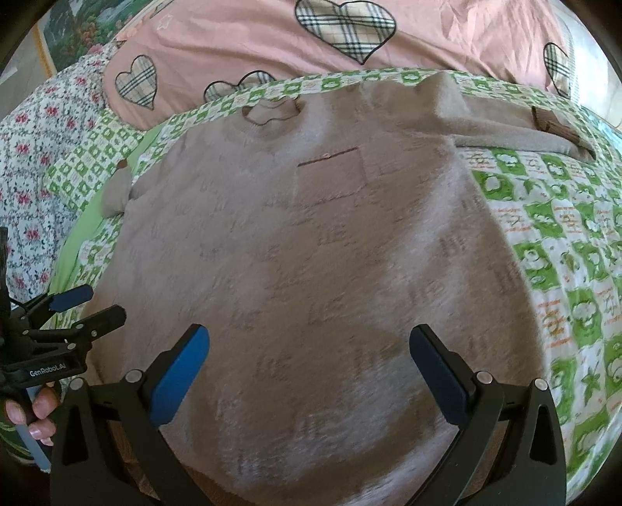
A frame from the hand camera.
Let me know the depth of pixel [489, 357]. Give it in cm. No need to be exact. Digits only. 9
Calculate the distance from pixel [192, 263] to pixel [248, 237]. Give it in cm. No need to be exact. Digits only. 7
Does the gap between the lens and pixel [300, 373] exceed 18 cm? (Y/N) N
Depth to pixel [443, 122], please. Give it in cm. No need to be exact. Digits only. 22
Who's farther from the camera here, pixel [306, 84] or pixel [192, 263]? pixel [306, 84]
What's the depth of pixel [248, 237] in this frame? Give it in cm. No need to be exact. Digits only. 23
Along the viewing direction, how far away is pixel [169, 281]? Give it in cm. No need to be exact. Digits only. 22
